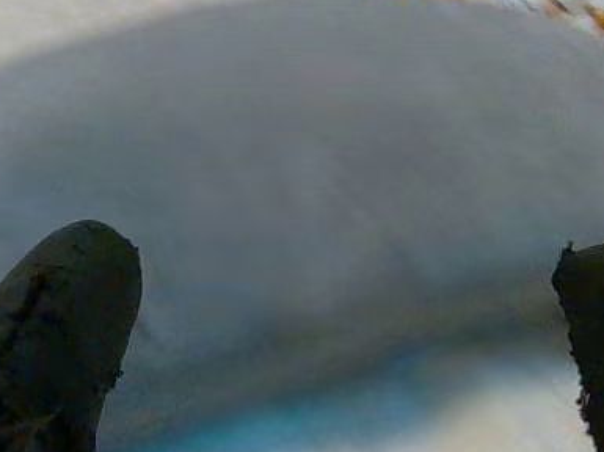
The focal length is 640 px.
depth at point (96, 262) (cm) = 8.9
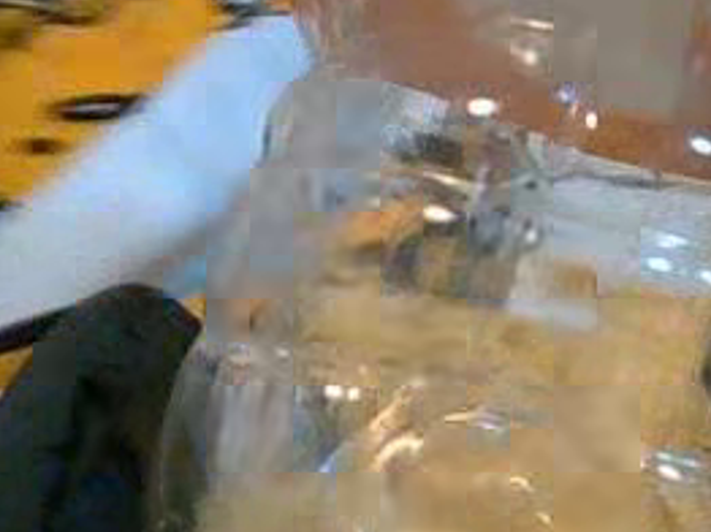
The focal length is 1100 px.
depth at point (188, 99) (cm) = 30.7
